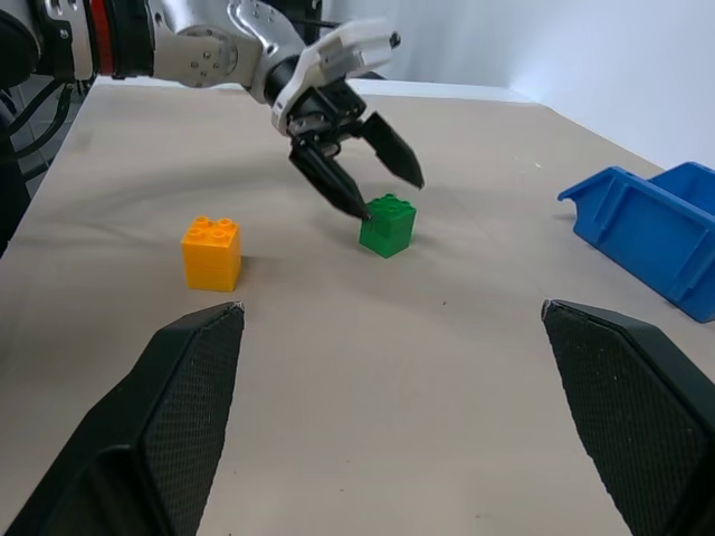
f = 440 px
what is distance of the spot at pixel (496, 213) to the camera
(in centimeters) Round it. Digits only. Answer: 45
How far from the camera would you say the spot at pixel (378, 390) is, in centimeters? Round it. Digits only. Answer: 25
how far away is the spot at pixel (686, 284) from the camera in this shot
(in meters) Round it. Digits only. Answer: 0.35
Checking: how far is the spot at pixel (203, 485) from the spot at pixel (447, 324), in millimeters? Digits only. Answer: 243
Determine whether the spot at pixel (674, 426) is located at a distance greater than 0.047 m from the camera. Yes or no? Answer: yes
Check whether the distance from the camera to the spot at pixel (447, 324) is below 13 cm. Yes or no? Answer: no
